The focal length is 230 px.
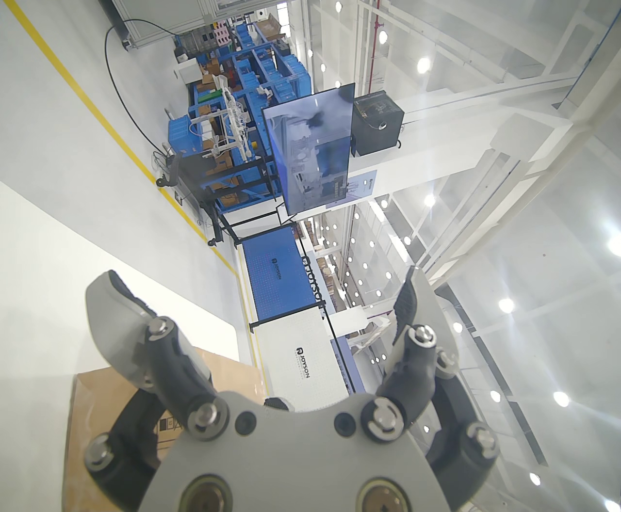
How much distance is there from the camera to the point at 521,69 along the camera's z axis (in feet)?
10.73

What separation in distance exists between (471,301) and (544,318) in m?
1.54

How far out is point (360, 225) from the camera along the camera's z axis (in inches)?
251.09

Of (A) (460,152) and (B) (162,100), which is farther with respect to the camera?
(A) (460,152)

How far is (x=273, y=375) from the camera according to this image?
306.0 cm

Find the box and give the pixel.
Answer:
[92,402]

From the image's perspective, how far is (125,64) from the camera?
1.98m

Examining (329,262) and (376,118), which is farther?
(329,262)

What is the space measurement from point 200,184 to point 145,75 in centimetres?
132.8

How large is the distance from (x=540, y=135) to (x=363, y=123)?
2.77 meters

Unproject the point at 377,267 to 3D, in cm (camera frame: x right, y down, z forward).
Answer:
(226.2, 20.3, 650.8)

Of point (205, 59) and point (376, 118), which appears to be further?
point (205, 59)

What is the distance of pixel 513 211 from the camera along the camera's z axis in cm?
426.6

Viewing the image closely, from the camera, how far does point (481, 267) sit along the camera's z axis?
5.16 meters

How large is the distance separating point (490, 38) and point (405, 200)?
10.105 ft

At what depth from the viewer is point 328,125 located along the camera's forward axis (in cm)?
212.4

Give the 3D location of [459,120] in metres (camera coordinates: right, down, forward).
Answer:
(2.544, -2.182, 3.455)

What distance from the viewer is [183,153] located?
7.755ft
